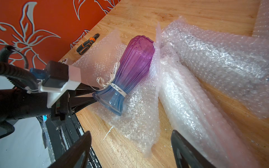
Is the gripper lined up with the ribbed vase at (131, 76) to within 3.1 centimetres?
Yes
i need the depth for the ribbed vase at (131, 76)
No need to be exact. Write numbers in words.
Twenty-six centimetres
